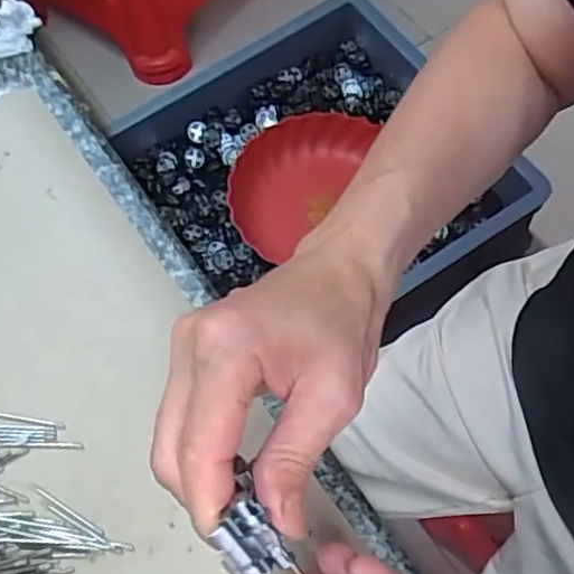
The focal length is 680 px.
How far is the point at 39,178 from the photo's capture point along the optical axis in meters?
0.405

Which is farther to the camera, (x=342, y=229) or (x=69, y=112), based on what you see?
(x=69, y=112)

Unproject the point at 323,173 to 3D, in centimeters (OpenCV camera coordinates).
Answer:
(5.2, -14.7, 93.4)

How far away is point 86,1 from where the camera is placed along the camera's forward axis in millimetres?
1292

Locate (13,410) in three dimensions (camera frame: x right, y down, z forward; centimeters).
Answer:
(-13.4, 6.2, 34.6)

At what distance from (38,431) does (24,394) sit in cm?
2.2

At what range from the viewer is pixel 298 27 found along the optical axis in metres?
0.943

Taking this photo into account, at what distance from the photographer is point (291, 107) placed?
3.160 feet

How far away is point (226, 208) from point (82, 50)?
2.316 ft

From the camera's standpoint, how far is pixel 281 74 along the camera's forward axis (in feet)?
3.164

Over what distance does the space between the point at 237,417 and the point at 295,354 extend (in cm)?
3.0

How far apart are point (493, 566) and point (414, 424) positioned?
0.159 metres

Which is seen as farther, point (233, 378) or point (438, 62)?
point (438, 62)

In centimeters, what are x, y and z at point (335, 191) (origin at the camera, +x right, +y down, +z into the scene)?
(6.7, -12.4, 93.1)

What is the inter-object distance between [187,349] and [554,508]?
0.321m

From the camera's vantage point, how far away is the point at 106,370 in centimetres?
35.0

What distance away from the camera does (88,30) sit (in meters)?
1.394

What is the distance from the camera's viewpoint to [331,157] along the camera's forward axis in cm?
93.0

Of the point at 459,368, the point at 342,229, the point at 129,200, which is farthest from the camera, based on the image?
the point at 459,368

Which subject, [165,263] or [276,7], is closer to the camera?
[165,263]

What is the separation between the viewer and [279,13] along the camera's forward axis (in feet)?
4.889

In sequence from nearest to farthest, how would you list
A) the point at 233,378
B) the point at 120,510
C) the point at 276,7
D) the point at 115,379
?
the point at 233,378 < the point at 120,510 < the point at 115,379 < the point at 276,7

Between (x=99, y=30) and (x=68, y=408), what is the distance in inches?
47.06
